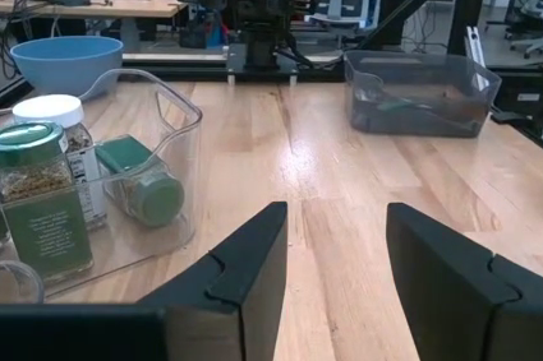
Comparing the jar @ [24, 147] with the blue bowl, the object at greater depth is the blue bowl.
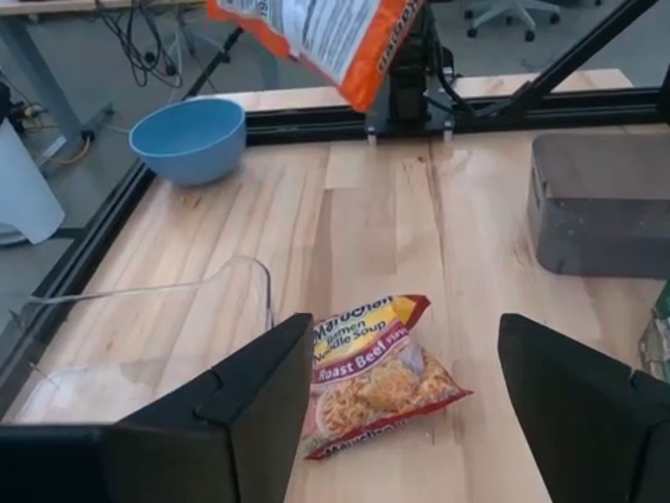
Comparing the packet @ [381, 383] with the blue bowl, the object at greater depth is the blue bowl.
